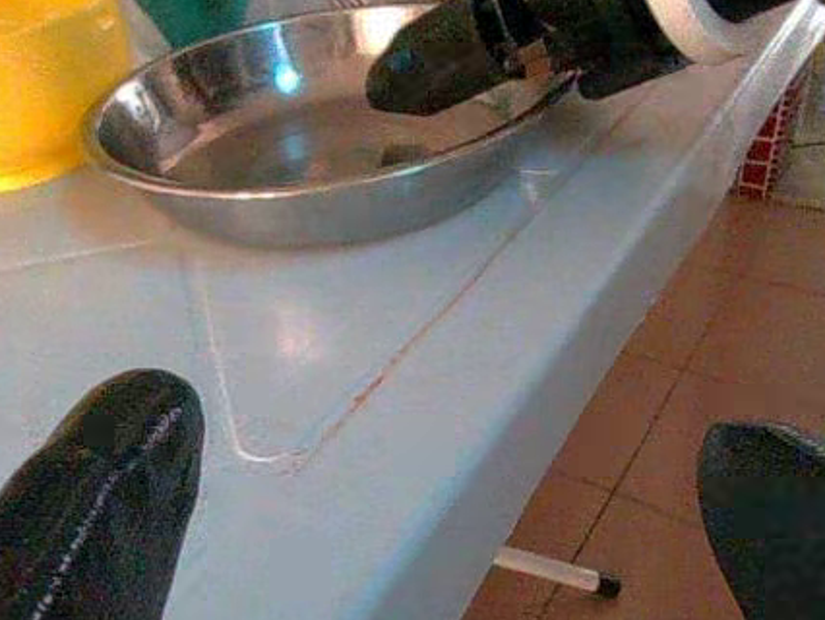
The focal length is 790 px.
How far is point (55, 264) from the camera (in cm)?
25.3
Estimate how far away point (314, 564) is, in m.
0.147
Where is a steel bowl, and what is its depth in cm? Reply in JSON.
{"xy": [248, 132], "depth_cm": 30.6}
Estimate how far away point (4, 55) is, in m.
0.261
